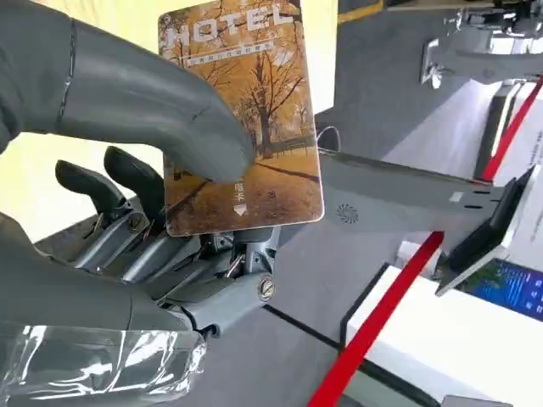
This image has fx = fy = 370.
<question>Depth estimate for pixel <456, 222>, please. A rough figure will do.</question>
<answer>Roughly 1.2 meters.</answer>
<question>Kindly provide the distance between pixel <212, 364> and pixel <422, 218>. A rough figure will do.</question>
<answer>Around 1.4 meters, point to point.</answer>
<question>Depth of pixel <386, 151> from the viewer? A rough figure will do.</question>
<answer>Looks like 3.1 meters.</answer>
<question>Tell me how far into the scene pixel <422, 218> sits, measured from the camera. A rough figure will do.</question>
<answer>It's about 1.3 meters away.</answer>
